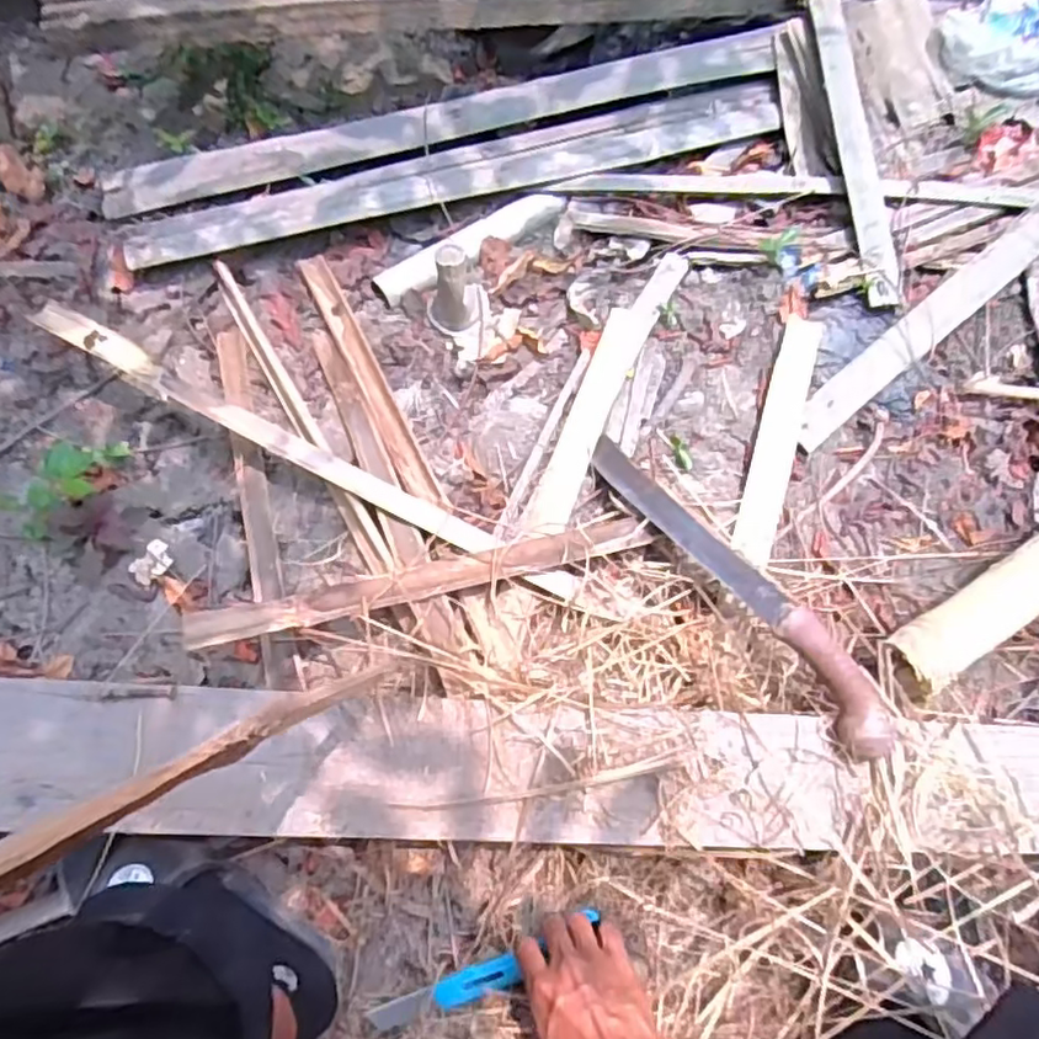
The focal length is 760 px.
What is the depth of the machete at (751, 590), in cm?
68.9
